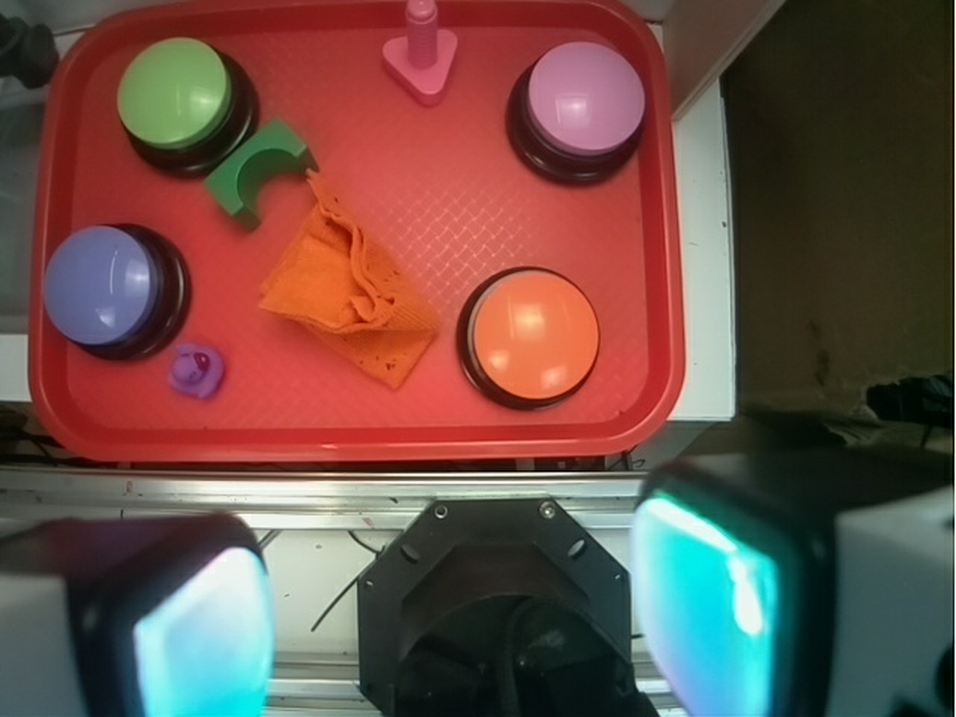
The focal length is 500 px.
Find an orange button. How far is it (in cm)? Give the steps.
Pixel: (532, 321)
Opposite edges: (469, 338), (598, 338)
Size in the image = 598 - 469 = 129 px
Physical size ~ 7.0 cm
Distance = focal length * physical size / size in the image = 500 * 7.0 / 129 = 27.1 cm
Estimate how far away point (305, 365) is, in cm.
28.9
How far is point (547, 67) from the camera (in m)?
0.271
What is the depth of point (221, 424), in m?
0.285
